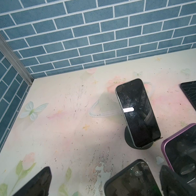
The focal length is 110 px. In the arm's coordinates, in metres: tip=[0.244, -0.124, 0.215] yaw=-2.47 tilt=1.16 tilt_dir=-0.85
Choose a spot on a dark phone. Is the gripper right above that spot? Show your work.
Dark phone: at (137, 112)
Spot straight below the gripper: (109, 183)
Offset right in the image ≈ 0.069 m
Offset up in the image ≈ 0.137 m
Image right, in the arm's axes = (cos(yaw), sin(yaw)) = (cos(-2.47), sin(-2.47)) = (-0.783, -0.622)
Image up, in the arm's axes = (-sin(yaw), cos(yaw)) = (0.622, -0.783)
Move = offset right × image right + offset up × image up = 0.069 × (-0.783, -0.622) + 0.137 × (0.622, -0.783) = (0.031, -0.150) m
Goal = tip + move = (0.244, -0.124) + (0.031, -0.150) = (0.275, -0.274) m
Distance to move = √(0.031² + (-0.150)²) = 0.153 m
Lined up (within 0.02 m)? 0.153 ≥ 0.02, so no
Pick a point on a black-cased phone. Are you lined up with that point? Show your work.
Black-cased phone: at (133, 179)
Spot straight below the gripper: (109, 183)
Offset right in the image ≈ 0.034 m
Offset up in the image ≈ 0.004 m
Image right, in the arm's axes = (cos(yaw), sin(yaw)) = (cos(-2.47), sin(-2.47)) = (-0.783, -0.622)
Image up, in the arm's axes = (-sin(yaw), cos(yaw)) = (0.622, -0.783)
Move = offset right × image right + offset up × image up = 0.034 × (-0.783, -0.622) + 0.004 × (0.622, -0.783) = (-0.024, -0.024) m
Goal = tip + move = (0.244, -0.124) + (-0.024, -0.024) = (0.220, -0.148) m
Distance to move = √((-0.024)² + (-0.024)²) = 0.034 m
Lined up (within 0.02 m)? 0.034 ≥ 0.02, so no
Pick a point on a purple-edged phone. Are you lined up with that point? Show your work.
Purple-edged phone: at (193, 152)
Spot straight below the gripper: (109, 183)
Offset right in the image ≈ 0.125 m
Offset up in the image ≈ 0.032 m
Image right, in the arm's axes = (cos(yaw), sin(yaw)) = (cos(-2.47), sin(-2.47)) = (-0.783, -0.622)
Image up, in the arm's axes = (-sin(yaw), cos(yaw)) = (0.622, -0.783)
Move = offset right × image right + offset up × image up = 0.125 × (-0.783, -0.622) + 0.032 × (0.622, -0.783) = (-0.078, -0.103) m
Goal = tip + move = (0.244, -0.124) + (-0.078, -0.103) = (0.166, -0.227) m
Distance to move = √((-0.078)² + (-0.103)²) = 0.129 m
Lined up (within 0.02 m)? 0.129 ≥ 0.02, so no
